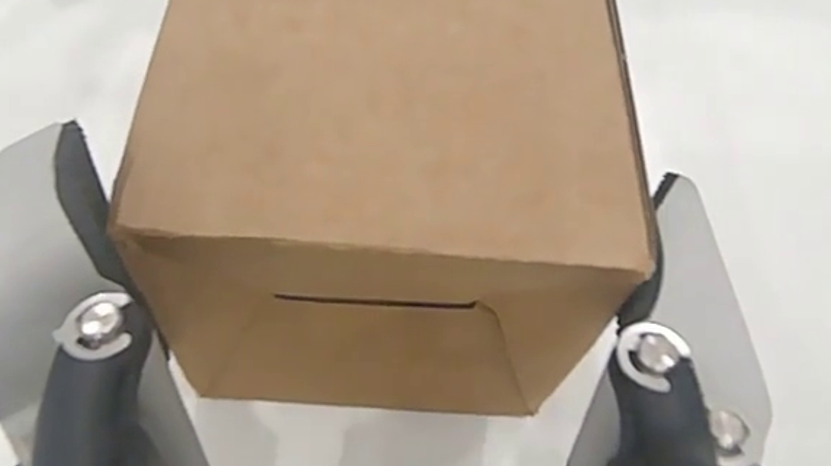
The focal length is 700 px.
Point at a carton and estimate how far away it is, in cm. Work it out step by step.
Pixel: (385, 125)
Edges: (127, 144), (646, 176)
Size in the image = √((646 - 127)² + (176 - 144)²) = 520 px
Physical size ≈ 7.9 cm
Depth = focal length × physical size / size in the image = 700 × 7.9 / 520 = 10.6 cm
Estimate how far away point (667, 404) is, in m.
0.082
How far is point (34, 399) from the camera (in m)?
0.083
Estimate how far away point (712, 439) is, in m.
0.079
